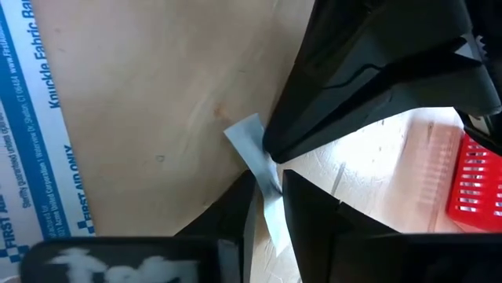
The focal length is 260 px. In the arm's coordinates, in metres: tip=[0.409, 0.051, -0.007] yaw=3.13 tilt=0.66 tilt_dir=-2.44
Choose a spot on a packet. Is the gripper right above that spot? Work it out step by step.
Packet: pixel (244, 134)
Where the gripper would land: (267, 183)
Gap right in the picture ≈ -0.012 m
Gap up in the picture ≈ 0.021 m
Picture right, in the arm's axes = (cos(yaw), sin(yaw)) = (cos(3.13), sin(3.13)) = (-1.000, 0.012)
Picture up, in the arm's axes = (-sin(yaw), cos(yaw)) = (-0.012, -1.000)
Move = gap right * picture right + gap up * picture up = -0.012 * (-1.000, 0.012) + 0.021 * (-0.012, -1.000) = (0.012, -0.021) m
New position = tip + move = (0.409, 0.051) + (0.012, -0.021) = (0.421, 0.030) m
Distance to move = sqrt(0.012^2 + (-0.021)^2) = 0.024 m
Lined up (within 0.02 m)? 0.024 >= 0.02, so no
